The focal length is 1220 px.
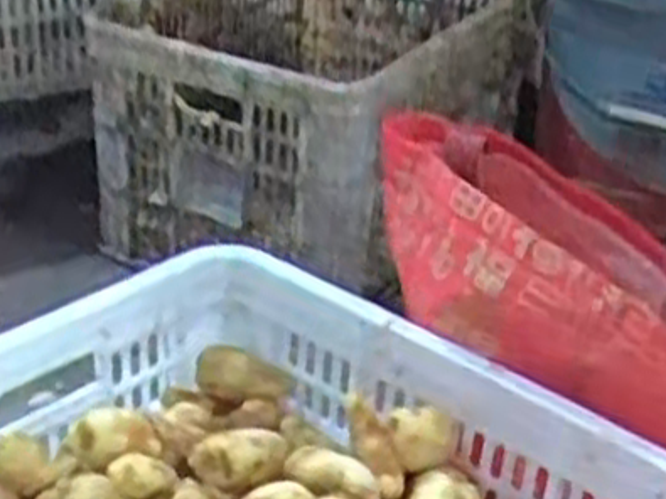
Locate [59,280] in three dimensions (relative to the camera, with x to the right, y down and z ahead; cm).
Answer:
(-30.9, 3.5, 136.4)

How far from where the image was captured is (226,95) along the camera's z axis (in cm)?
118.6

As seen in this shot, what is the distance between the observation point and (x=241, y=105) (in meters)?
1.181

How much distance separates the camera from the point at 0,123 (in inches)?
58.69

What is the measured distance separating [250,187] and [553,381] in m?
0.521

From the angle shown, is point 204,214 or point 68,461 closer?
point 68,461

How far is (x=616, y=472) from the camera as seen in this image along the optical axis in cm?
70.6

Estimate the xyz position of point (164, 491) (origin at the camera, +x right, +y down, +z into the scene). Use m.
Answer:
(-0.098, 0.141, 0.702)

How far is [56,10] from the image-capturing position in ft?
4.409

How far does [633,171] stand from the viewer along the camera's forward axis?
1.380 meters

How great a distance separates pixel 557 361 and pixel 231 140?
1.742 ft

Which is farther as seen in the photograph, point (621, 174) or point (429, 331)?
point (621, 174)

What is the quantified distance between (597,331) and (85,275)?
2.516 feet

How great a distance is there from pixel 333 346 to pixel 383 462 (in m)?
0.112

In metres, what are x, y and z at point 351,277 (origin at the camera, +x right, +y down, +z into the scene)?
(0.019, 0.029, 1.278)

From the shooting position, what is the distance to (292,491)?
672 millimetres

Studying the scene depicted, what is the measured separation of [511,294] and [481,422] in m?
0.082

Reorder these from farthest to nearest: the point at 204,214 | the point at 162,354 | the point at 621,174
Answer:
the point at 621,174
the point at 204,214
the point at 162,354

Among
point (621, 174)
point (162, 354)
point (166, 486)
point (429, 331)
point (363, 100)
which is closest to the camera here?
point (166, 486)

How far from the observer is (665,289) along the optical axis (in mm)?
792

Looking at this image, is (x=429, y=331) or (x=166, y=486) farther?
(x=429, y=331)

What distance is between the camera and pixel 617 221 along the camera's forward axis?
2.561 ft

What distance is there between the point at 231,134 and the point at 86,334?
0.452 metres
